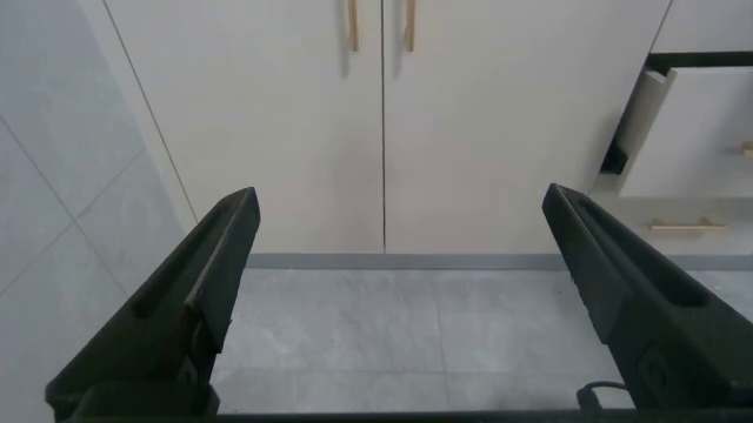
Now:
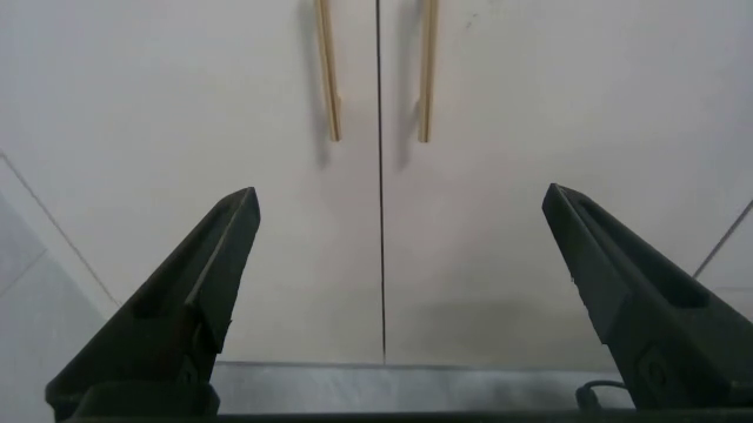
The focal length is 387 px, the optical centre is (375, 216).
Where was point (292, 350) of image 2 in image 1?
[315, 237]
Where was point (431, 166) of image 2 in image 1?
[415, 73]
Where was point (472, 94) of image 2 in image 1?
[438, 22]
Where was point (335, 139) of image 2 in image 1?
[354, 49]
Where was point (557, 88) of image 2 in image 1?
[490, 17]
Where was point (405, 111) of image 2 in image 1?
[398, 33]
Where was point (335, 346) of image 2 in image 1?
[348, 233]
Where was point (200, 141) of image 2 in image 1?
[268, 55]
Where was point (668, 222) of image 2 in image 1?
[575, 118]
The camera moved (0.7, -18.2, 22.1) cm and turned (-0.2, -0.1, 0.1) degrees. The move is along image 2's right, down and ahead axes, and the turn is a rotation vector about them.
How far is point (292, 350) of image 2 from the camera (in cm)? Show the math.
Match in image 1: (315, 237)
Lens distortion: small
With the camera's turn undone = (315, 237) rotated by (0.2, 0.1, -0.1) degrees = (316, 236)
Disparity in y = 236 - 350 = -114 px
Pixels from centre = 236 - 216 = 20 px
Depth = (focal length × move down - pixels from centre × move ahead) / disparity = (387 × (-18.2) - 20 × 22.1) / (-114) = (-7043.4 - 442) / (-114) = -7485.4 / (-114) = 65.7 cm
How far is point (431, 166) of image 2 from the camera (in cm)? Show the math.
Match in image 1: (415, 73)
Lens distortion: small
With the camera's turn undone = (415, 73) rotated by (0.2, 0.1, -0.1) degrees = (415, 71)
Disparity in y = 71 - 166 = -95 px
Pixels from centre = 71 - 216 = -145 px
Depth = (focal length × move down - pixels from centre × move ahead) / disparity = (387 × (-18.2) - (-145) × 22.1) / (-95) = (-7043.4 - (-3204.5)) / (-95) = -3838.9 / (-95) = 40.4 cm
